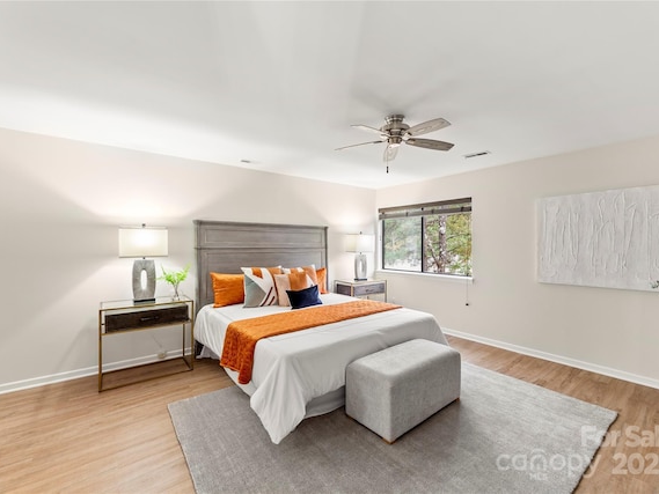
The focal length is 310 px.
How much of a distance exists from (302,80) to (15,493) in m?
2.92

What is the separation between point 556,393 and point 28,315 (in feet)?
16.4

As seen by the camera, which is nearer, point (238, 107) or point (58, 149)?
point (238, 107)

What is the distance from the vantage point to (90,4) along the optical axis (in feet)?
4.50

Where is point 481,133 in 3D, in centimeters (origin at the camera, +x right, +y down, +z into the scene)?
(145, -108, 294)

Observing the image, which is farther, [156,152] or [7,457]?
[156,152]

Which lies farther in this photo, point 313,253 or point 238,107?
point 313,253

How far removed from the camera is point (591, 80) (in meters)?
1.97

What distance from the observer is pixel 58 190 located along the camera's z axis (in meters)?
3.06

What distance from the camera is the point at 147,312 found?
3.13m

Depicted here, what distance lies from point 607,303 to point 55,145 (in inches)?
232

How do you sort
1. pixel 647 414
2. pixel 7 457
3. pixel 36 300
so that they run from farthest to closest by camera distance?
pixel 36 300
pixel 647 414
pixel 7 457

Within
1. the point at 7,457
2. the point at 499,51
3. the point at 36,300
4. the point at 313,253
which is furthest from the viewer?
the point at 313,253

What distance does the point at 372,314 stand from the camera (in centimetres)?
319

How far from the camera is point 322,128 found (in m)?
2.82

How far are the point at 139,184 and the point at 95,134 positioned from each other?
2.08 ft

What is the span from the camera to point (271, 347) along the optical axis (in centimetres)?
232

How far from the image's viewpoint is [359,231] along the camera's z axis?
18.5 feet

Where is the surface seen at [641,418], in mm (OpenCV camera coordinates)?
(2476, 1363, 2440)

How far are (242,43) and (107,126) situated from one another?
193cm

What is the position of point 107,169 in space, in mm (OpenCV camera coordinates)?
(-2377, -829, 3294)

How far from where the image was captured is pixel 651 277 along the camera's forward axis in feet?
9.73

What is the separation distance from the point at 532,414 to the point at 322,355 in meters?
1.77
